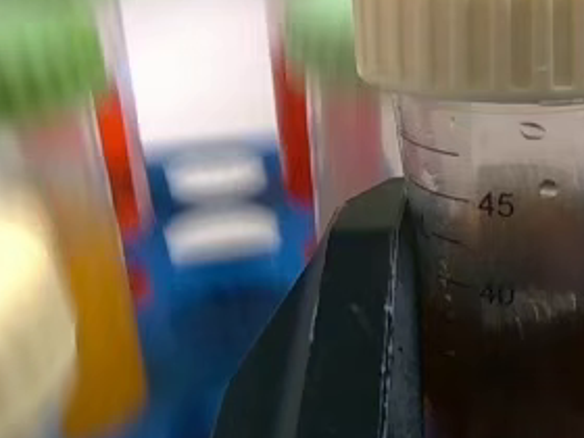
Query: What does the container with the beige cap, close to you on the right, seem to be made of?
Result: Clear plastic.
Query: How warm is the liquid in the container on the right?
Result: Can't tell from a photo.
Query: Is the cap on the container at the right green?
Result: No, the cap on that container is beige.
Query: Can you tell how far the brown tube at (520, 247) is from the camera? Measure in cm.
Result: About 7.6 cm
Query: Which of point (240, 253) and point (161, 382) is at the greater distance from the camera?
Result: Point (240, 253)
